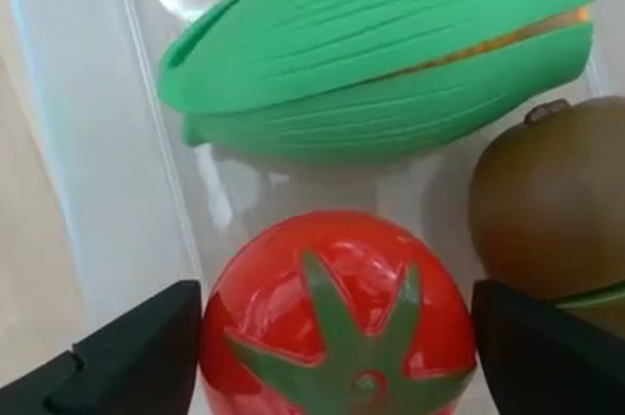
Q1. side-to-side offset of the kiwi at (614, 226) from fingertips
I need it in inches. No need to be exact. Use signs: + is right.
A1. +2

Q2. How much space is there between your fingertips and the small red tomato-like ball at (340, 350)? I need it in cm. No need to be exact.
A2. 2

